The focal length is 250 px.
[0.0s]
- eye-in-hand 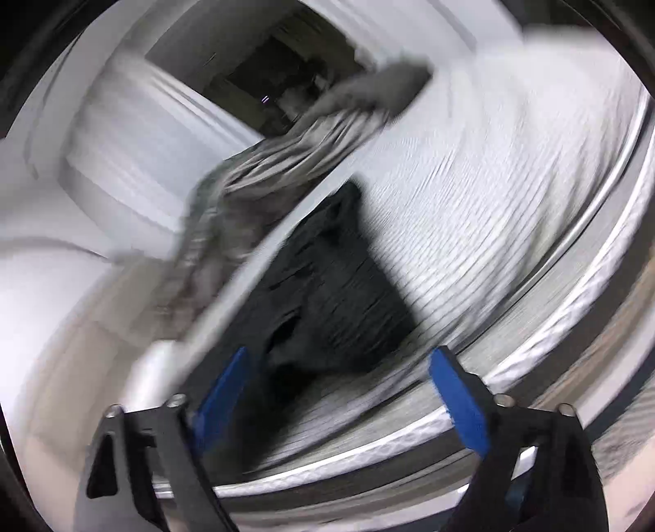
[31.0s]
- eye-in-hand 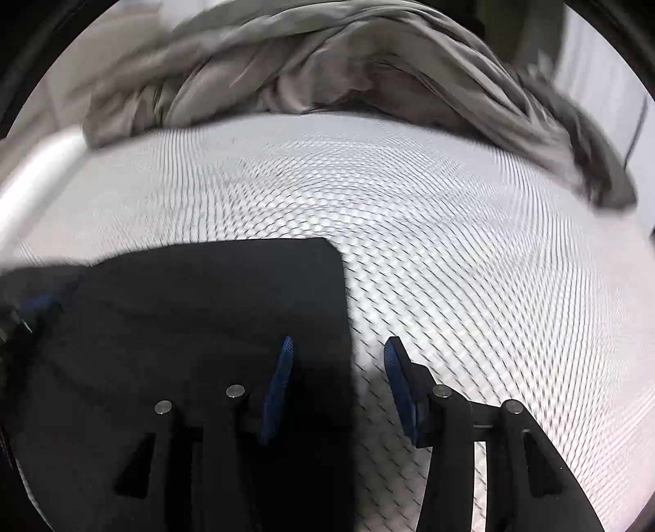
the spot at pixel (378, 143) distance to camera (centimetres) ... 31.9
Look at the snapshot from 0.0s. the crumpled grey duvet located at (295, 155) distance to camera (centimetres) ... 76.7
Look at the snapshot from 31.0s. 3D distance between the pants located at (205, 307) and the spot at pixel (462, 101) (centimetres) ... 49.8
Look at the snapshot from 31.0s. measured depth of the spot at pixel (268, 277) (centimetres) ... 14.7
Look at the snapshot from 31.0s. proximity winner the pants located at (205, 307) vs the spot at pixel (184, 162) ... pants located at (205, 307)
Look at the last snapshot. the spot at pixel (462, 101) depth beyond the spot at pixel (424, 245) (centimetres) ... 15.8
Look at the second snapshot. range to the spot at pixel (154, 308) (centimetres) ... 12.5
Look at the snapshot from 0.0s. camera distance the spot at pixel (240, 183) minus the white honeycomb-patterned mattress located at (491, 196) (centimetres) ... 58.6
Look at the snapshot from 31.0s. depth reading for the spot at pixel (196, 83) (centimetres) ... 32.0
